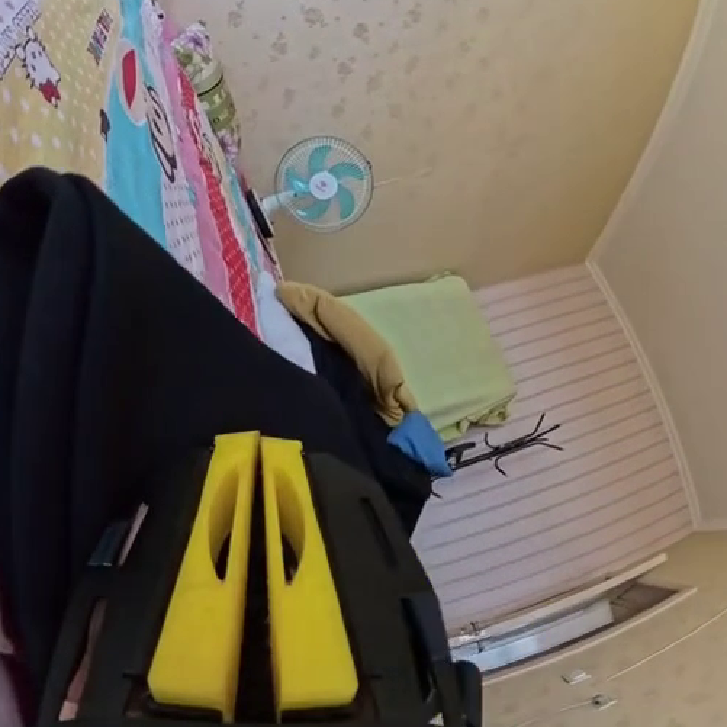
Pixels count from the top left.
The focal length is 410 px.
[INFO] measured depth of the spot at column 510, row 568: 7.6 ft.
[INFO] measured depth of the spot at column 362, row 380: 2.7 ft.
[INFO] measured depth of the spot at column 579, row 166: 7.6 ft.
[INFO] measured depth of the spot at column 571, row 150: 7.2 ft.
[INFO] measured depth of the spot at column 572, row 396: 9.2 ft.
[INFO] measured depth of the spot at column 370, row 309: 8.8 ft.
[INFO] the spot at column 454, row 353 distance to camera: 8.7 ft.
